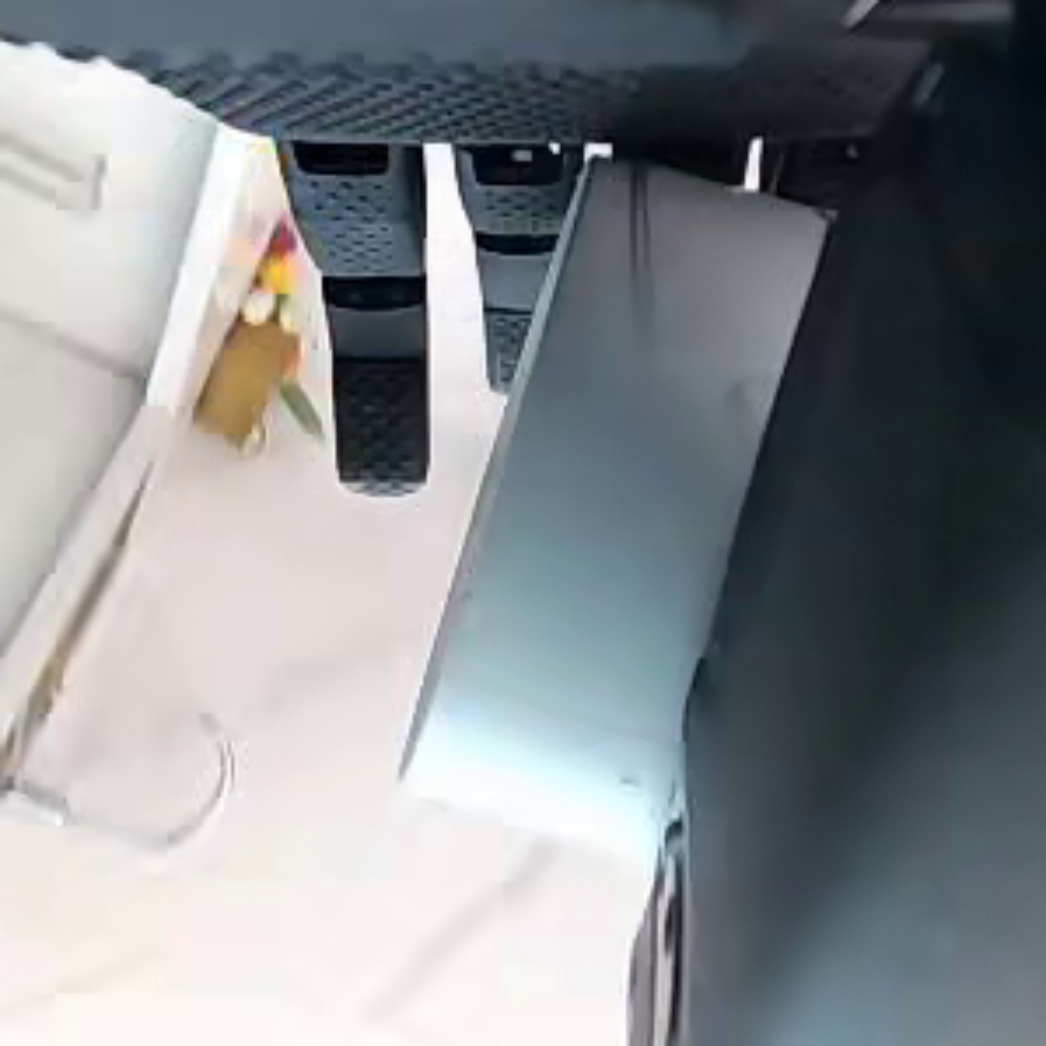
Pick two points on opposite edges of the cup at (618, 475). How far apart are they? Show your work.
Actual size ≈ 6.1 cm
Edge pixels: (523, 828), (699, 180)
Size in the image = √((699 - 523)² + (828 - 180)²) = 671 px
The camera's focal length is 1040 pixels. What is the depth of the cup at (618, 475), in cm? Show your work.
Depth = focal length × actual size / size in the image = 1040 × 6.1 / 671 = 9.5 cm
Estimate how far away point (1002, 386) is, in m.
0.050
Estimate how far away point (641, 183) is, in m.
0.097
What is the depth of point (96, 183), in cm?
120.4
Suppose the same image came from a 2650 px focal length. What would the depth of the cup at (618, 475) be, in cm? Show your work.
Depth = focal length × actual size / size in the image = 2650 × 6.1 / 671 = 24.1 cm
